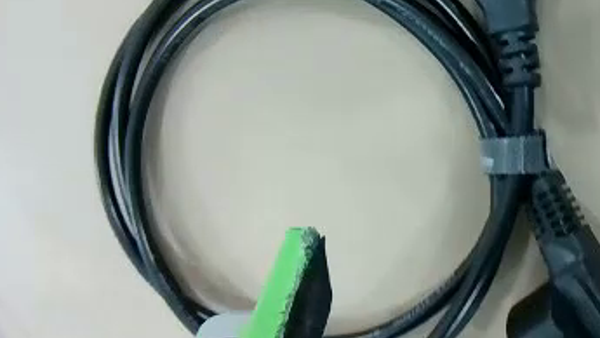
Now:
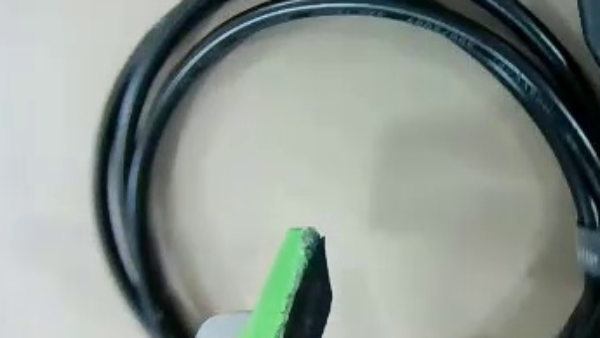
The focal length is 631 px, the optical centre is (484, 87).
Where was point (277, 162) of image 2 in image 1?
[240, 118]
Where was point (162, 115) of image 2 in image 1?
[147, 93]
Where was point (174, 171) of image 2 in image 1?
[160, 137]
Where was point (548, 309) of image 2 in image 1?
[469, 222]
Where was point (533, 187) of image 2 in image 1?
[443, 115]
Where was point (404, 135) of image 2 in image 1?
[337, 83]
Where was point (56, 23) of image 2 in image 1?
[59, 28]
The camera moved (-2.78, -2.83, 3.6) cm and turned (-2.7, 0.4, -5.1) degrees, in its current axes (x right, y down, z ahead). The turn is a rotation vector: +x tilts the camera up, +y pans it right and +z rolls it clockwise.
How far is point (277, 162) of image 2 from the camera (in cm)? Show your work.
Same point in image 1: (240, 118)
Lens distortion: too large to triangulate
Depth by eye ≈ 17.3 cm
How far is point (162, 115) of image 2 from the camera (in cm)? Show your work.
Same point in image 1: (147, 93)
Lens distortion: too large to triangulate
Depth by eye ≈ 16.7 cm
